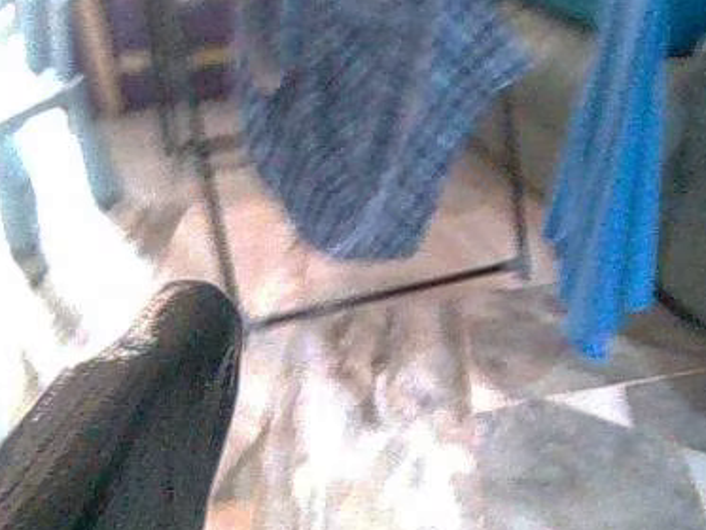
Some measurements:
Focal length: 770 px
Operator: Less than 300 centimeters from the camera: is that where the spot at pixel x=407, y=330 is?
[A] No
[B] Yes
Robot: B
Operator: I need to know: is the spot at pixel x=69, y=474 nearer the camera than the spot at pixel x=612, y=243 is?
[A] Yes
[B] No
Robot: A
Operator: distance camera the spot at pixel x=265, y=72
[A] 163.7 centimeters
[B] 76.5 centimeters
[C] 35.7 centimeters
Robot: B
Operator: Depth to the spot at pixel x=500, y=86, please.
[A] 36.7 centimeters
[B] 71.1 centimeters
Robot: B
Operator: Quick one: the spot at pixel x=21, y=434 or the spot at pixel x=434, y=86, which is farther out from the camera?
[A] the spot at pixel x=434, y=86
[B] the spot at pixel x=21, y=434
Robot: A
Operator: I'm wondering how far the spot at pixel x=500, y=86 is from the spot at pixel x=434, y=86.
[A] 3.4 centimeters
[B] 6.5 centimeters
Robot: B
